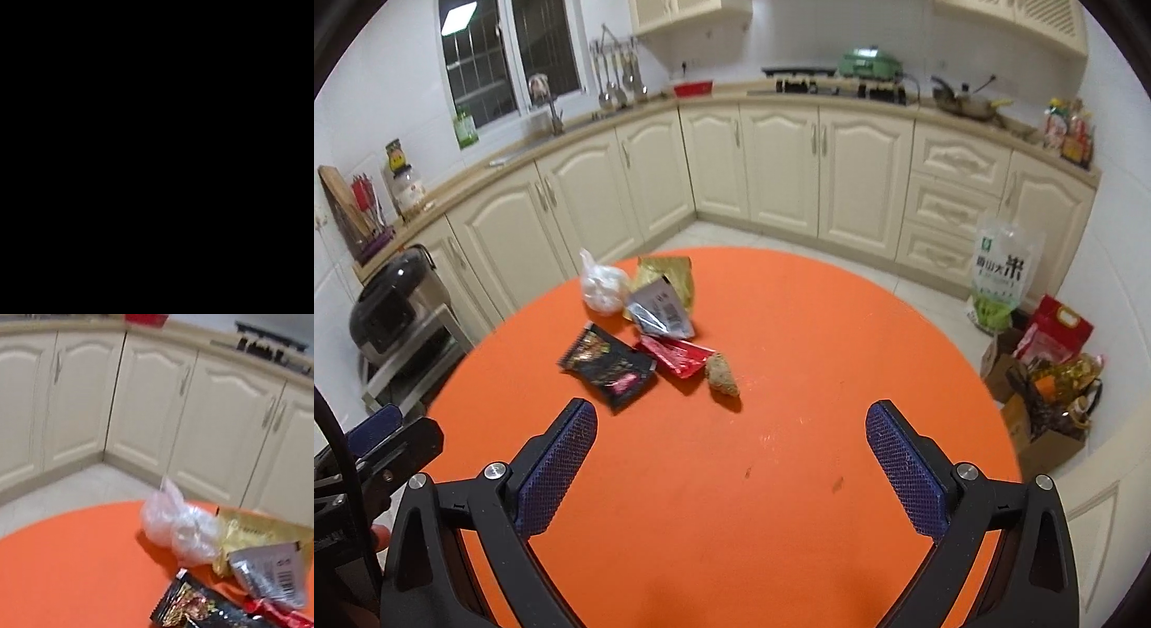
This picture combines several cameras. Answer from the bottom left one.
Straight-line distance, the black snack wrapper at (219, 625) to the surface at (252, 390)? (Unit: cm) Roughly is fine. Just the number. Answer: 147
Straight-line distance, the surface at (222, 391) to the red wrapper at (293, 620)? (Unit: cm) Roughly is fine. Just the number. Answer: 150
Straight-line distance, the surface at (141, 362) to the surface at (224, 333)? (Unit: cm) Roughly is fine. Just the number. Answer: 48
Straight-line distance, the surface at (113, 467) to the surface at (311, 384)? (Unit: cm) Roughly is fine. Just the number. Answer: 113
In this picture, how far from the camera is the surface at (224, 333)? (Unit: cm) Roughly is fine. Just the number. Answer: 195
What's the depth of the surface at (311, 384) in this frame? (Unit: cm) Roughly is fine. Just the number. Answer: 147
